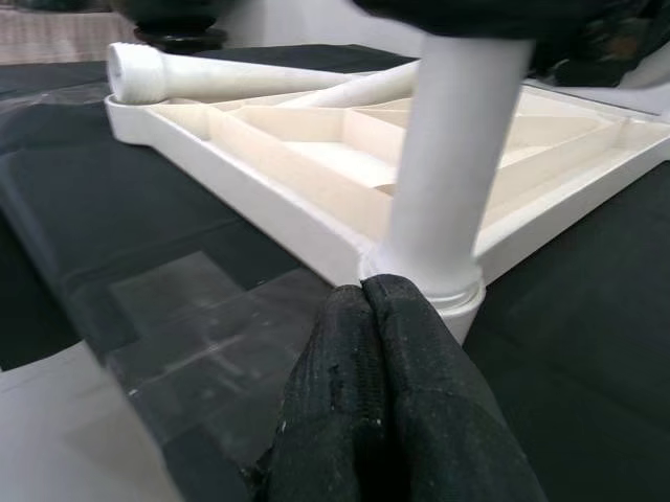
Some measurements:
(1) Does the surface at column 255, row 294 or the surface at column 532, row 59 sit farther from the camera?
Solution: the surface at column 255, row 294
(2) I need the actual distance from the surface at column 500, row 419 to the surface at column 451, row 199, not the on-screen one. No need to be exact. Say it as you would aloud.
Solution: four inches
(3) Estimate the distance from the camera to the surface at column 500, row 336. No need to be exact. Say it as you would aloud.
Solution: eight inches
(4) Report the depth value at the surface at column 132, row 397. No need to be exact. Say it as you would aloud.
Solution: six inches
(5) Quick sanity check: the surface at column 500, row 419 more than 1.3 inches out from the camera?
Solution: yes
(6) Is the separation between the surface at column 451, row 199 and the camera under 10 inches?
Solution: yes
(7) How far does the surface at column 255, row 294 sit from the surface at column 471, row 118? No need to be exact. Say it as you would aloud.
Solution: five inches
